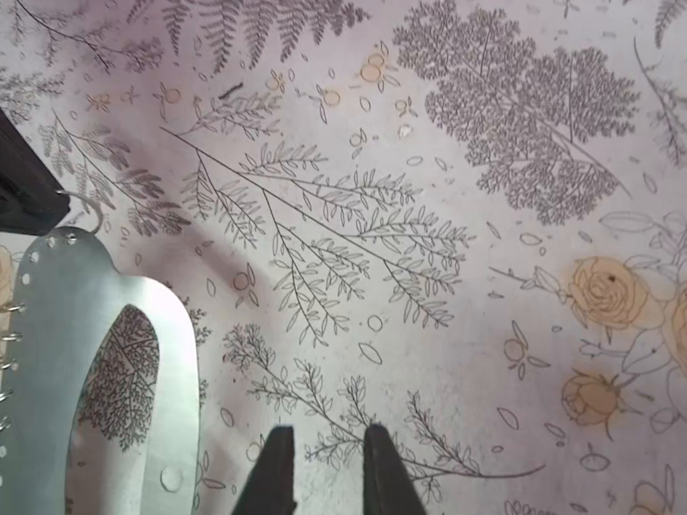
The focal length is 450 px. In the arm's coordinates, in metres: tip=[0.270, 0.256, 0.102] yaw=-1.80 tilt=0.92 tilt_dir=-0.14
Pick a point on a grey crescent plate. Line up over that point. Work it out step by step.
Grey crescent plate: pixel (73, 293)
Where the gripper would land: (351, 440)
Error right in the image ~ -0.103 m
Error up in the image ~ 0.049 m
Image right, in the arm's axes = (cos(yaw), sin(yaw)) = (cos(-1.80), sin(-1.80)) = (-0.227, -0.974)
Image up, in the arm's axes = (-sin(yaw), cos(yaw)) = (0.974, -0.227)
Move = error right * image right + error up * image up = -0.103 * (-0.227, -0.974) + 0.049 * (0.974, -0.227) = (0.071, 0.089) m
Target = tip + move = (0.270, 0.256) + (0.071, 0.089) = (0.341, 0.345) m
Length of the move = sqrt(0.071**2 + 0.089**2) = 0.114 m
Lined up to begin with (within 0.02 m)? 0.114 >= 0.02, so no
